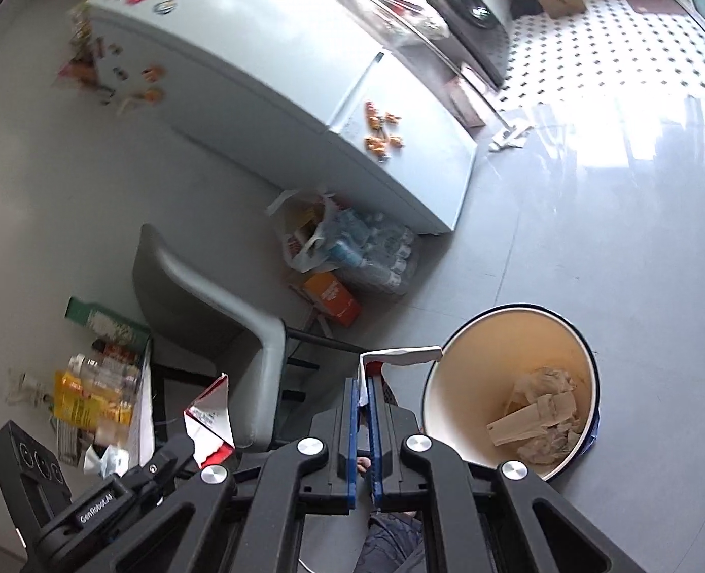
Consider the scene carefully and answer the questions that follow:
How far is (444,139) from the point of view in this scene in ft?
3.26

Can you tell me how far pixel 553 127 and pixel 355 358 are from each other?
1175 millimetres

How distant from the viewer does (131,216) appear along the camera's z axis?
3.039 feet

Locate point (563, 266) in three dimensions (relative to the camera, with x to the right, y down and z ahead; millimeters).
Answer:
(568, -63, 703)

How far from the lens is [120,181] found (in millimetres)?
876

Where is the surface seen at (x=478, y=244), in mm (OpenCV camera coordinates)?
(411, -142, 962)

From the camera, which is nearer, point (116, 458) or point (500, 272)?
point (116, 458)

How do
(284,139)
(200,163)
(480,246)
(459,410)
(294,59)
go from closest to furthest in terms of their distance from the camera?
(459,410)
(294,59)
(284,139)
(480,246)
(200,163)

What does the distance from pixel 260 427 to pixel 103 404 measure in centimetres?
53.0

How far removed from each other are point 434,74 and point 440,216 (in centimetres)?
63.7

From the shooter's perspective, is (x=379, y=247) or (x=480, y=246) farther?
(x=379, y=247)

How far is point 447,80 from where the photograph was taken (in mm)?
1064

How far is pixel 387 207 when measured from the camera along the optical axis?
1049mm

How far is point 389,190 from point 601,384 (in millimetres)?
810

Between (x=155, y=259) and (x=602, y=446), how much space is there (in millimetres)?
1166

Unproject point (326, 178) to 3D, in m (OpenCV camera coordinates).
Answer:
(-0.089, -0.365, 1.011)

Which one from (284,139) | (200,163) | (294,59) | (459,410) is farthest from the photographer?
(200,163)

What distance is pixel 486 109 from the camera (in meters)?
1.13

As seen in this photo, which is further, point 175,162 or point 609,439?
point 175,162

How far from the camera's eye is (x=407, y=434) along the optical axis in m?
0.08

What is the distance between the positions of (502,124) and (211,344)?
1.43 meters

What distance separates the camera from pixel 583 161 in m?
0.74

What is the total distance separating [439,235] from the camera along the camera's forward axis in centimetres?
110.9
